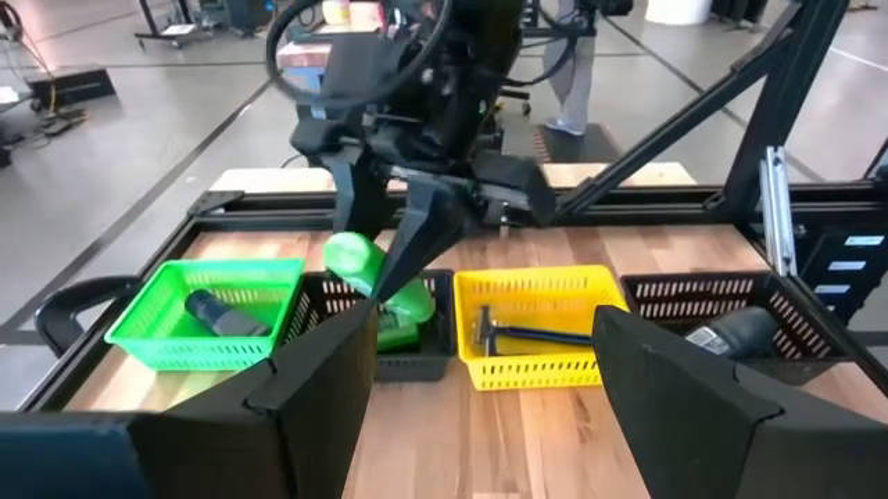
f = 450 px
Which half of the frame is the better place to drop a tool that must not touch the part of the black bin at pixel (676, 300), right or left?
Left
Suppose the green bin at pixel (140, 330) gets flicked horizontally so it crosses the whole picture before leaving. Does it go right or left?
Right
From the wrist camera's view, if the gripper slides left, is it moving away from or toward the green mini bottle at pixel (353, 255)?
Toward
